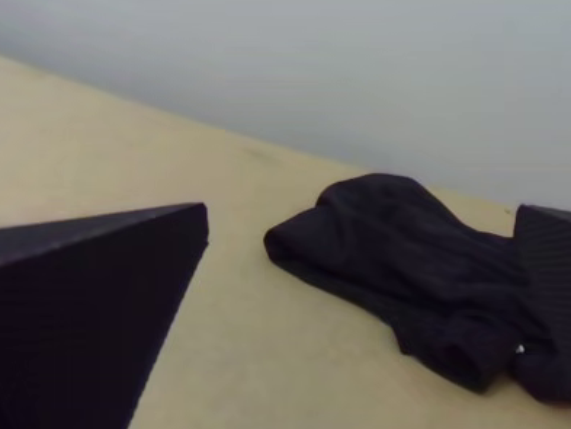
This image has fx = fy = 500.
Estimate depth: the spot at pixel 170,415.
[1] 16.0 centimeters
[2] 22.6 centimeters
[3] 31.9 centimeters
2

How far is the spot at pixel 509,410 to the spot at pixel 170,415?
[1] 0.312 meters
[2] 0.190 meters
2

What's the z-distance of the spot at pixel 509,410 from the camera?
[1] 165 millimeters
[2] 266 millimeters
2

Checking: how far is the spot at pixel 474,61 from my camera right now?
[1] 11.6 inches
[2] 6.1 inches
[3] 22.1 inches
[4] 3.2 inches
3

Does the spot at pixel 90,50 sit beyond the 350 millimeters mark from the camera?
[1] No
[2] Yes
2

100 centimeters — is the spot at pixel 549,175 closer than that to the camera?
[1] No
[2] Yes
2

